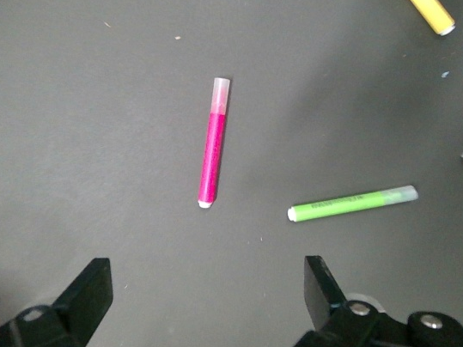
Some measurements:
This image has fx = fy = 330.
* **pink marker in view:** Yes.
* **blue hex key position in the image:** No blue hex key in this image.
